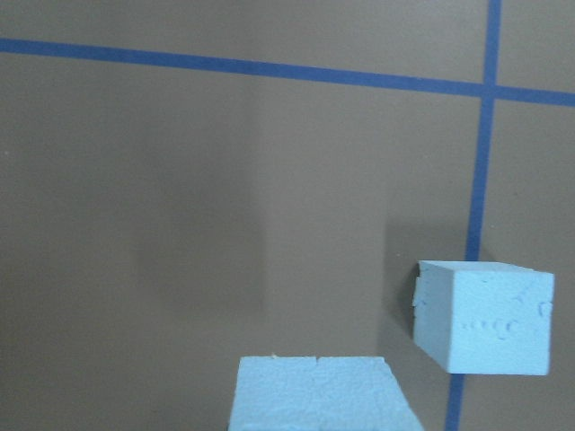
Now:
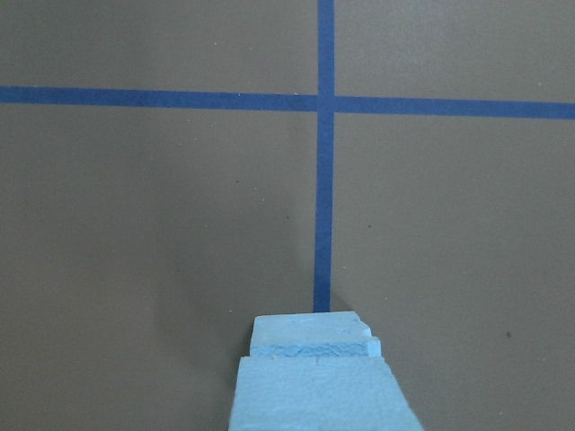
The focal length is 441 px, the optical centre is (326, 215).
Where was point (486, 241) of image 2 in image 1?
out of view
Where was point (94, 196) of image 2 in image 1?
[244, 146]
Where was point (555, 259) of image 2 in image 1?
out of view
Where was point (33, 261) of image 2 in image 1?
[189, 198]
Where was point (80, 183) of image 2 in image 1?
[232, 134]
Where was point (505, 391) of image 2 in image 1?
out of view
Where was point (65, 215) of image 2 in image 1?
[218, 161]
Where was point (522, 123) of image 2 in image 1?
out of view
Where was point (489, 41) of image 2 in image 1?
out of view
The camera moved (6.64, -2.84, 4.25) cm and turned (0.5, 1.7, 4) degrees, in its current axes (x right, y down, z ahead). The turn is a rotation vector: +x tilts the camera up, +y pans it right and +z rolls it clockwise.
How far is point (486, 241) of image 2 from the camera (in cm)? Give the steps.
In image 1: out of view, so can't triangulate
Depth ~ 26.1 cm
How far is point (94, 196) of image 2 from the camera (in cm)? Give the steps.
In image 1: (244, 146)
Lens distortion: small
Without the rotation = (244, 146) rotated by (-0.5, -1.7, -4) degrees = (226, 156)
Disparity in x = 226 - 94 = 132 px
Pixels from centre = 226 - 326 = -100 px
Depth = (focal length * move right - pixels from centre * move ahead) / disparity = (441 * 6.64 - (-100) * 4.25) / 132 = (2928.24 - (-425)) / 132 = 3353.24 / 132 = 25.4 cm
